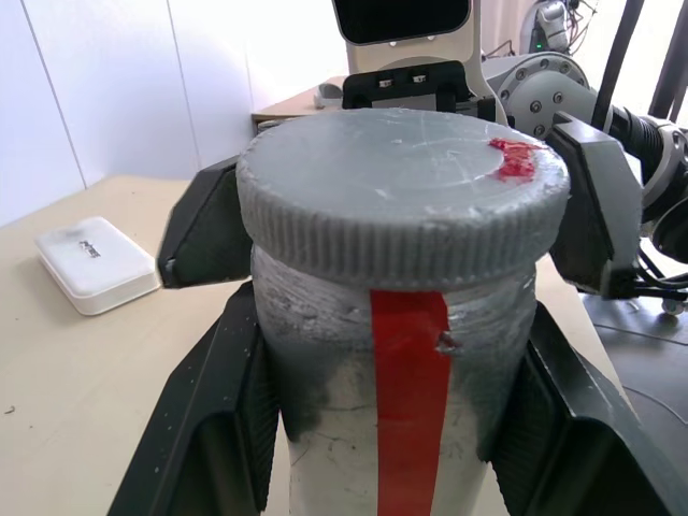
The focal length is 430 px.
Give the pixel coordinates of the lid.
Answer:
(400, 192)

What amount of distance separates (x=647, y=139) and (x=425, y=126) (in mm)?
246

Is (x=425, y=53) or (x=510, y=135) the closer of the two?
(x=510, y=135)

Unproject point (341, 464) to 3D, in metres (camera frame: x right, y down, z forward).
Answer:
(-0.001, 0.035, 0.071)

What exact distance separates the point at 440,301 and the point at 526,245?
0.045 ft

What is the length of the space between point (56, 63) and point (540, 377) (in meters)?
0.815

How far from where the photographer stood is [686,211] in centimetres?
26.5

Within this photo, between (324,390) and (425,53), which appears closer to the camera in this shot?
(324,390)

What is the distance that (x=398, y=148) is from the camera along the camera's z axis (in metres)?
0.068

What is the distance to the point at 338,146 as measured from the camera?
69 millimetres

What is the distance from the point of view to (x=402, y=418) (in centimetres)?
6.3

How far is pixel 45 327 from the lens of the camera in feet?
1.169

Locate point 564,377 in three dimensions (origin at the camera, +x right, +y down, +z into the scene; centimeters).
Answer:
(3.2, 1.7, 6.1)

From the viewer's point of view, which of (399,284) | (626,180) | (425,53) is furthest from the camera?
(425,53)

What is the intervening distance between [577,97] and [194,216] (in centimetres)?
21.0

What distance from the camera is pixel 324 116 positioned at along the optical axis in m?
0.081

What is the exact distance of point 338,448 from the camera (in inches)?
2.73

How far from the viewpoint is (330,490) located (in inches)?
3.00
